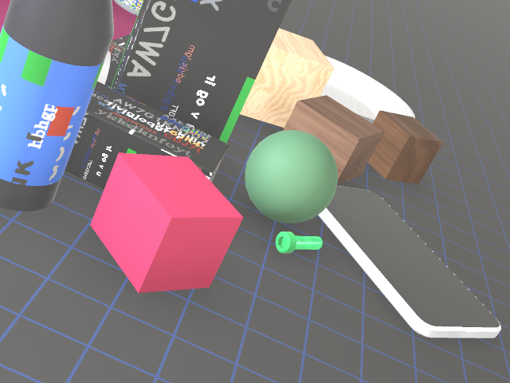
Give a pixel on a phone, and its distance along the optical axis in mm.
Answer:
(406, 268), 499 mm

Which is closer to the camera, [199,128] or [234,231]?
[234,231]

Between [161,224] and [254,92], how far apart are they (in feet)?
0.920

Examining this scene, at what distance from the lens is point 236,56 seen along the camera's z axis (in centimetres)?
46.8

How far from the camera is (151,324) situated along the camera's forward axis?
360 millimetres

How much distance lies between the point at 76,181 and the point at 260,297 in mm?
119

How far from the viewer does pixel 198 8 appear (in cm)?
45.3

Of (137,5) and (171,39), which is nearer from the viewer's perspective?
(171,39)

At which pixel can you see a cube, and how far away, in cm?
(403, 148), 63.2 cm

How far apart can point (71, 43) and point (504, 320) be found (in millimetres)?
323

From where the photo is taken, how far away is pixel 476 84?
1117 millimetres

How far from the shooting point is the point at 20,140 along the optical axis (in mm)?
373

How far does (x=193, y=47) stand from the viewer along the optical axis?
463mm

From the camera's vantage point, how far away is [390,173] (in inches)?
25.30

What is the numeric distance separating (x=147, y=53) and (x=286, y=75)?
0.183m

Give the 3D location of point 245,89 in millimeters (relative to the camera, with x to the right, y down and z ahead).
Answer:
(-6, -60, 478)

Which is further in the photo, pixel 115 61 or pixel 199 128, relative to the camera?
pixel 115 61

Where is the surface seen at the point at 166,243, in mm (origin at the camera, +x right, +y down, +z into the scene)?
(-40, 24, 366)

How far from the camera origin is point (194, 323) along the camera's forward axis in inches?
14.72
